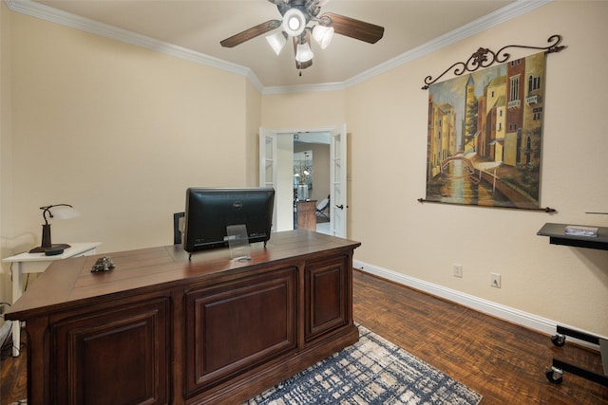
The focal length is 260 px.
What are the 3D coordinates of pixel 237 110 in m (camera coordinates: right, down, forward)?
(-0.92, -1.27, 3.61)

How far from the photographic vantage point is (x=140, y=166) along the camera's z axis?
2.91m

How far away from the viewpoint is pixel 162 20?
8.43ft

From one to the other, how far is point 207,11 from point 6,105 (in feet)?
6.15

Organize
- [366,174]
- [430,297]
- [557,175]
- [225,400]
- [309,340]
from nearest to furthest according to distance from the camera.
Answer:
1. [225,400]
2. [309,340]
3. [557,175]
4. [430,297]
5. [366,174]

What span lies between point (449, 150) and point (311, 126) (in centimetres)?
210

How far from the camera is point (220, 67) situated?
3.45 metres

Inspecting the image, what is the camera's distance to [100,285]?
115 centimetres

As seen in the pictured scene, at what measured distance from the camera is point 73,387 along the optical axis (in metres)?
1.05

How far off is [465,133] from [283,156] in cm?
365

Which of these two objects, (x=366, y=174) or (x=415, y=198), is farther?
(x=366, y=174)

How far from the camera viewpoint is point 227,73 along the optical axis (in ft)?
11.5

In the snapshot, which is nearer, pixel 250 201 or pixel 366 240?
pixel 250 201

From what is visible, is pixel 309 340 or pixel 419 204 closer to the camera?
pixel 309 340

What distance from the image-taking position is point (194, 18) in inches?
99.7

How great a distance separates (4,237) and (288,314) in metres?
2.48

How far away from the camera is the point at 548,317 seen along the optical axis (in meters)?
2.22

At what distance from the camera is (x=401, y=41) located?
2.91m

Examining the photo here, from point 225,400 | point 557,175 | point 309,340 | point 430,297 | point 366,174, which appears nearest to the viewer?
point 225,400

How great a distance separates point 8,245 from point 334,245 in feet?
9.03

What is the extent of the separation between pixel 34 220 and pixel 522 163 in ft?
14.5

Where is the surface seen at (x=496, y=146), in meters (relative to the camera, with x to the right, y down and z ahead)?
(1.81, -0.53, 2.46)

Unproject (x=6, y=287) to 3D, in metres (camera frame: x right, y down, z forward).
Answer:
(-2.51, 0.72, 2.20)
